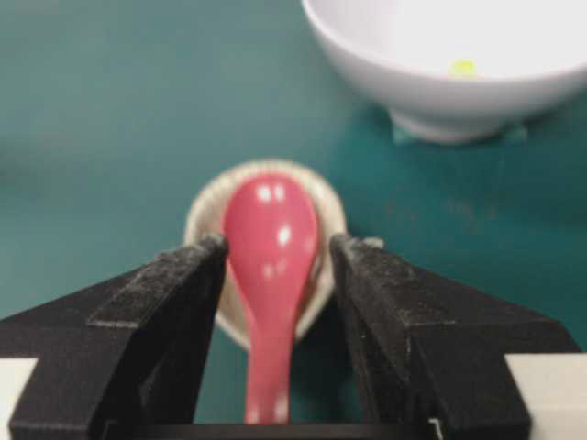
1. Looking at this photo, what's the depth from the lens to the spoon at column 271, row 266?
Approx. 8.9 in
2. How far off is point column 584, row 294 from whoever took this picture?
Approx. 9.3 in
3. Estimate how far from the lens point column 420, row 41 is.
Approx. 13.0 in
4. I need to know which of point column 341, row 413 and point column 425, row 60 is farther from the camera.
Point column 425, row 60
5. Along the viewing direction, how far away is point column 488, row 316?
Approx. 3.7 in
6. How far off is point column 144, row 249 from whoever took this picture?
Approx. 10.4 in
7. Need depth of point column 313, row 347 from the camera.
Approx. 9.0 in
